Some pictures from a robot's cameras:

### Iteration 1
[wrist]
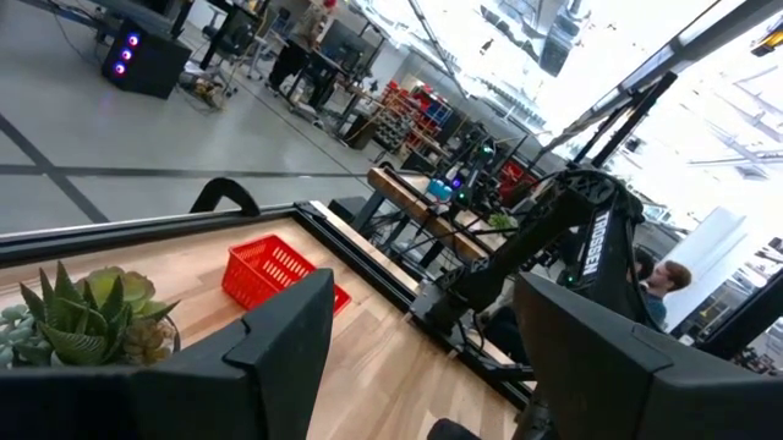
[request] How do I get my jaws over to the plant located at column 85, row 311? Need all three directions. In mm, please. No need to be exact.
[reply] Left by 194mm; down by 73mm; forward by 104mm.

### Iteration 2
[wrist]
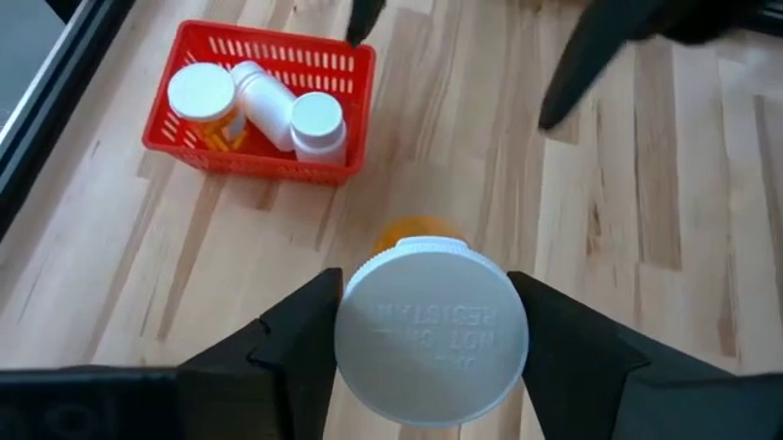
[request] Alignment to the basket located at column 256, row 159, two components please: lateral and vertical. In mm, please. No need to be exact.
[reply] Left by 112mm; up by 1mm.
